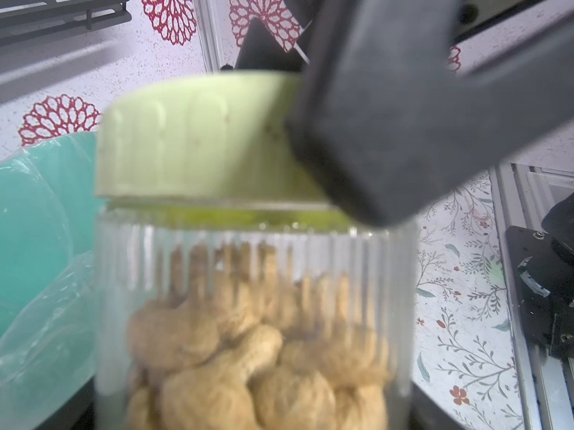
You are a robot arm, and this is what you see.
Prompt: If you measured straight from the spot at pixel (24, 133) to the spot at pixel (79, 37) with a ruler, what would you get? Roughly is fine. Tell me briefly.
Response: Around 20 cm.

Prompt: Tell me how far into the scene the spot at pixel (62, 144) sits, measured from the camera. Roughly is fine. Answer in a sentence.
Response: I'd estimate 23 cm.

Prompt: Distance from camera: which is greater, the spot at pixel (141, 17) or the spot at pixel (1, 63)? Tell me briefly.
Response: Looks like the spot at pixel (141, 17).

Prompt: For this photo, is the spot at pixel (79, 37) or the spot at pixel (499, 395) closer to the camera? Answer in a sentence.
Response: Pretty sure it's the spot at pixel (499, 395).

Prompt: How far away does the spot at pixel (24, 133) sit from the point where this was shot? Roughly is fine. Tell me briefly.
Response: Depth: 35 cm.

